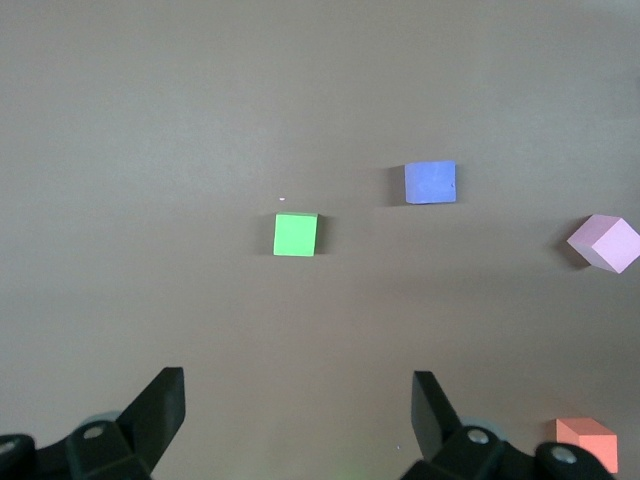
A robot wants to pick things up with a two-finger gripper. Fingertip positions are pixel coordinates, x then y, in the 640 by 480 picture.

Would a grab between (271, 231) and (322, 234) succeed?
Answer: Yes

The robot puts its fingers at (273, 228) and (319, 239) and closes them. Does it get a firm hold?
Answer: Yes

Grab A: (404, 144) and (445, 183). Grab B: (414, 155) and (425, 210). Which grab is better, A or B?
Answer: B

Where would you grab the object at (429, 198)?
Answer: [[427, 207], [428, 158]]

